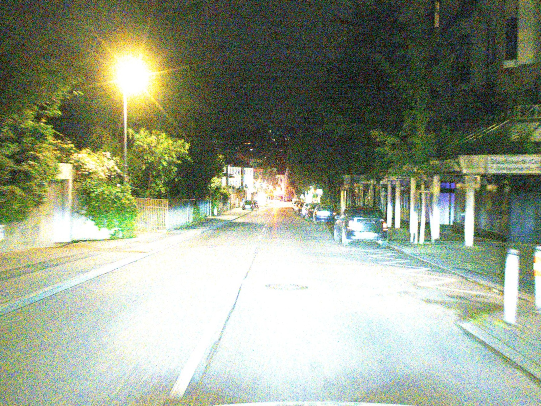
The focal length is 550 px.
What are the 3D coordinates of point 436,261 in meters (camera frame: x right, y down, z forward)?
(4.57, 1.54, 14.93)

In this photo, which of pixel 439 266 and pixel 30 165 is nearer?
pixel 439 266

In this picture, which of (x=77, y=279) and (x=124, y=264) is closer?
(x=77, y=279)

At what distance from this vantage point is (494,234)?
21194mm

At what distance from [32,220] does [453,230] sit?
19.6 m

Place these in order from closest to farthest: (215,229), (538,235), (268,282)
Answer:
1. (268,282)
2. (538,235)
3. (215,229)

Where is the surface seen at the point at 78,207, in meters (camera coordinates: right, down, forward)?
(-7.47, 0.17, 21.52)

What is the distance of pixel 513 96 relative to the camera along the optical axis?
998 inches

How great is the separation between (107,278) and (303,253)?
21.8ft

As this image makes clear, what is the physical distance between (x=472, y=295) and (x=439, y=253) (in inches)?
307

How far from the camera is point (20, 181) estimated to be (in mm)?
15539

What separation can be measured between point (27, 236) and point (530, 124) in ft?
55.3

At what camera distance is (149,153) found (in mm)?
29800

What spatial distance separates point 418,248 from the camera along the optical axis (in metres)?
18.5

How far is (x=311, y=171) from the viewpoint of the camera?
6051 cm

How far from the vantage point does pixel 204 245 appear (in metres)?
20.2

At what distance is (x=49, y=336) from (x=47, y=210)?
11.6 metres

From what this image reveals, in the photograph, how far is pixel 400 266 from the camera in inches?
544

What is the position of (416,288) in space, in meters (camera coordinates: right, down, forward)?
(2.72, 1.51, 10.07)

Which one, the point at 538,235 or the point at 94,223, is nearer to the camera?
the point at 538,235

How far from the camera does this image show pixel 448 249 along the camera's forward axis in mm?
18075

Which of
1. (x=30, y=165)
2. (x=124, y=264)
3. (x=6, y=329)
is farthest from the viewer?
(x=30, y=165)

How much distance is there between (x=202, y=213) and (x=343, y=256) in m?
26.8
